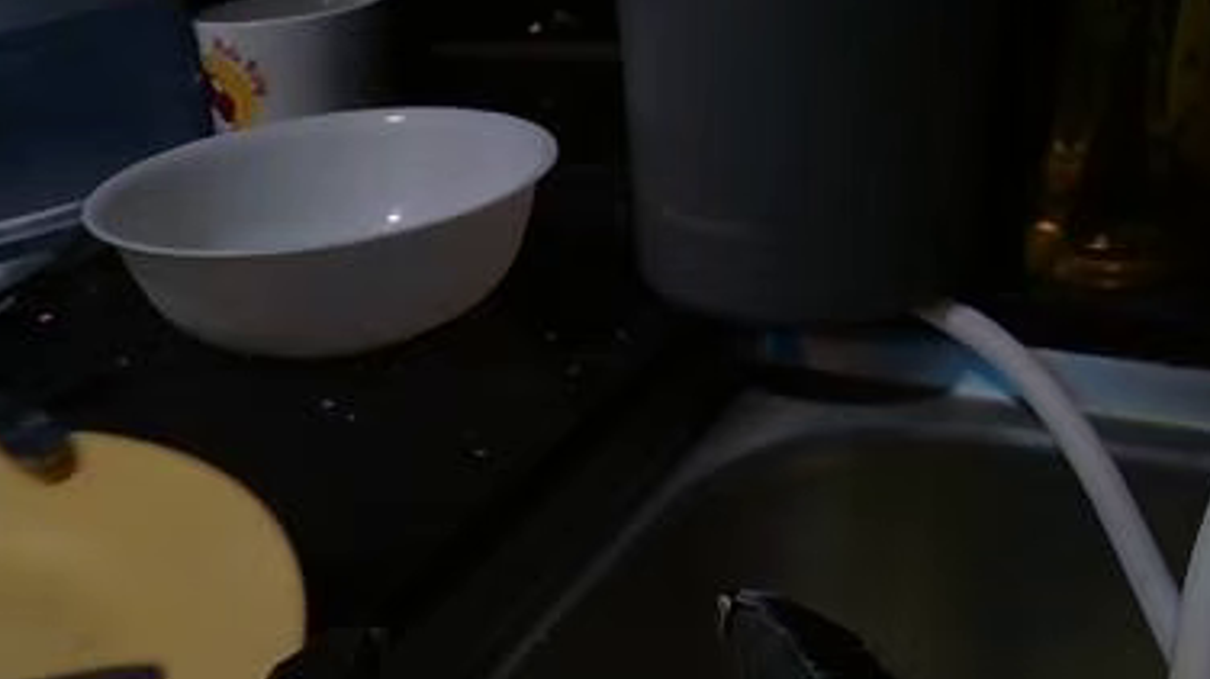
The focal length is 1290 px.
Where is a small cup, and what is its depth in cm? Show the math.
Position in the image: (288, 53)
Edge pixels: (207, 70), (381, 37)
Size in the image = √((381 - 207)² + (70 - 37)²) = 177 px
Physical size ≈ 7.4 cm
Depth = focal length × physical size / size in the image = 1290 × 7.4 / 177 = 53.9 cm
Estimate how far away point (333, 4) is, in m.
0.565
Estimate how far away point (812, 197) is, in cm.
37.9
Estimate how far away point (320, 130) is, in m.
0.485
